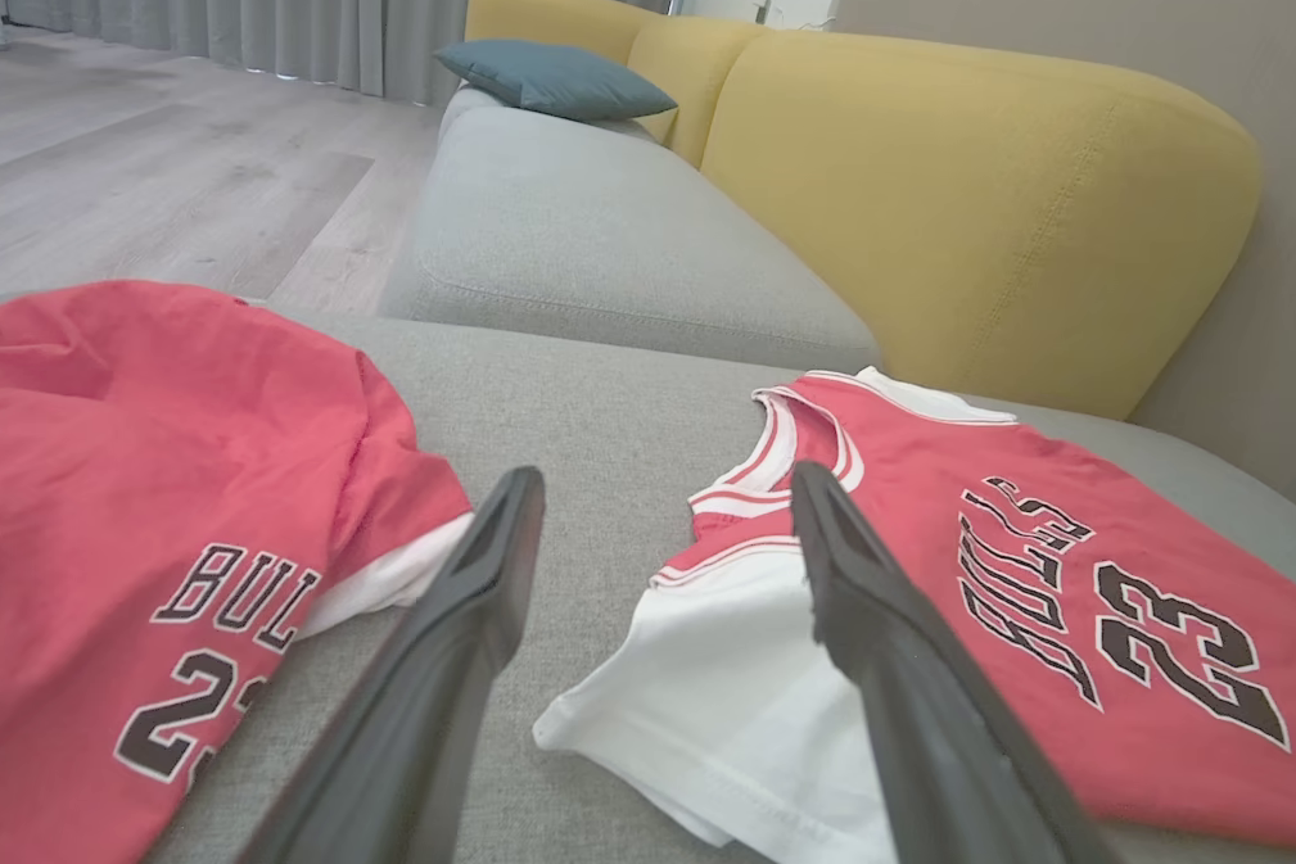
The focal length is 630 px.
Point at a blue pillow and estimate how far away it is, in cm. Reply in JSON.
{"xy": [551, 78], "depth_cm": 150.3}
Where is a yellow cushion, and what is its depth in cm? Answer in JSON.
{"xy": [1007, 191], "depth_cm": 65.1}
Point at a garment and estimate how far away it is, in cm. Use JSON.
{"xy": [145, 493], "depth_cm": 19.0}
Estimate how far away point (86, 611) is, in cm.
15.3
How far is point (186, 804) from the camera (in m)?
0.156
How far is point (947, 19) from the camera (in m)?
1.238
